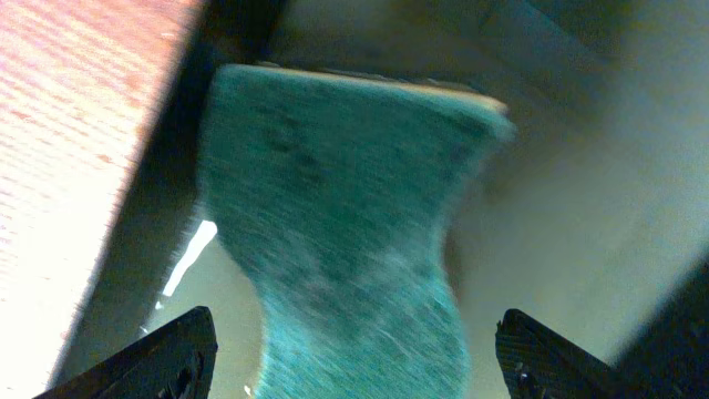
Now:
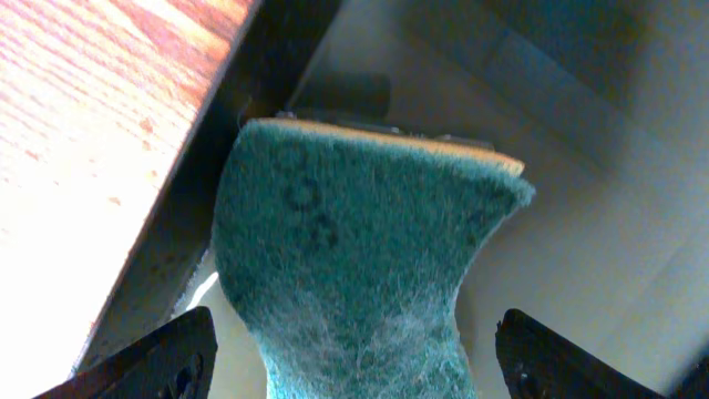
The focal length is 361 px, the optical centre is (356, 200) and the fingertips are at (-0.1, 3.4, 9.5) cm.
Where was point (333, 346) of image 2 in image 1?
[322, 282]
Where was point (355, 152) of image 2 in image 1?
[335, 92]
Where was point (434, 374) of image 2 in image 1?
[423, 310]
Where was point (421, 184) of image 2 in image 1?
[401, 122]
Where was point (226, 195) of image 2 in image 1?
[210, 139]
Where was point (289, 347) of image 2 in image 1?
[281, 286]
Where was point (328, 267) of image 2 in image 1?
[313, 206]
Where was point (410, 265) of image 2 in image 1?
[392, 201]
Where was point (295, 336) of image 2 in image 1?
[285, 274]
